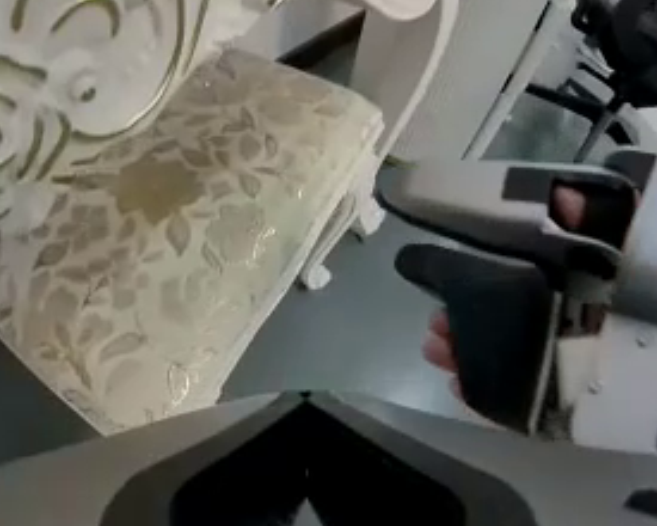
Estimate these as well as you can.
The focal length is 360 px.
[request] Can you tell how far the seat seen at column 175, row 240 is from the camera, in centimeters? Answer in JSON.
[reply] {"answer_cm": 20.6}
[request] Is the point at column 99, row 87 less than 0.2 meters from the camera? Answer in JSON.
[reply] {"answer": true}
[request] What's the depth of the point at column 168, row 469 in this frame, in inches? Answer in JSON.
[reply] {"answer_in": 2.6}
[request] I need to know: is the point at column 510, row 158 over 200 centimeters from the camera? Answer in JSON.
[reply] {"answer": false}
